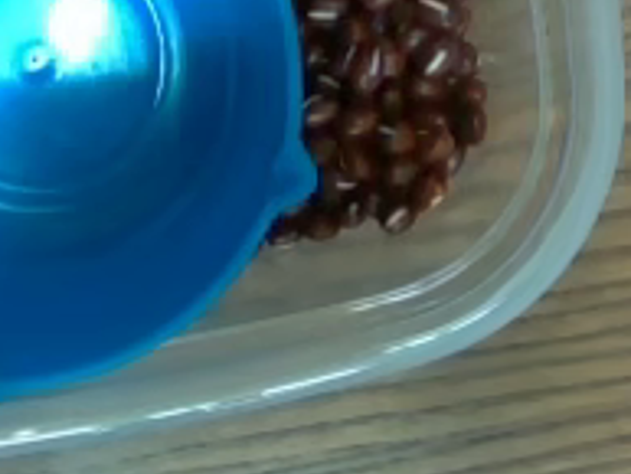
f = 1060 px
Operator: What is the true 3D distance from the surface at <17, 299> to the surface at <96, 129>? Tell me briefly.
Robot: My estimate is 1.3 inches.
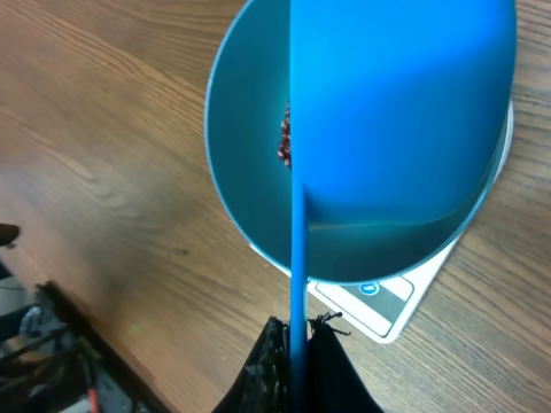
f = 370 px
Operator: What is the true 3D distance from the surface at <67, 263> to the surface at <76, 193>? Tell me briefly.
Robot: My estimate is 4.4 inches.
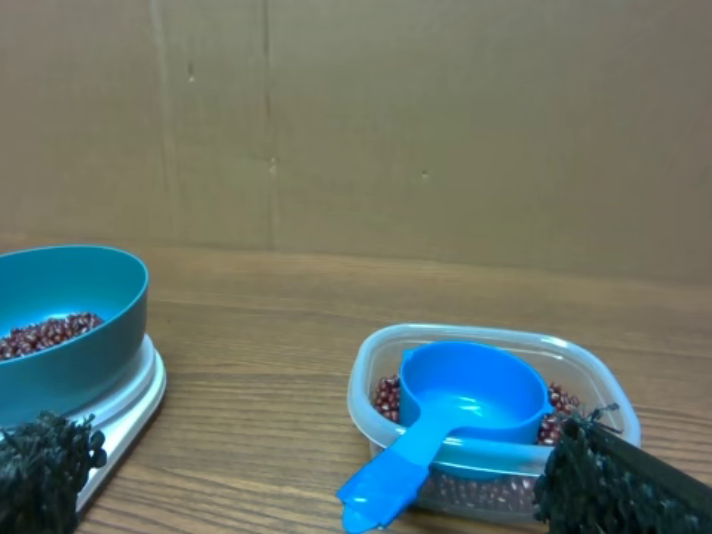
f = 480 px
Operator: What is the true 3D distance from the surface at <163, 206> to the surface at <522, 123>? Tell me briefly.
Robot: My estimate is 18.5 inches.
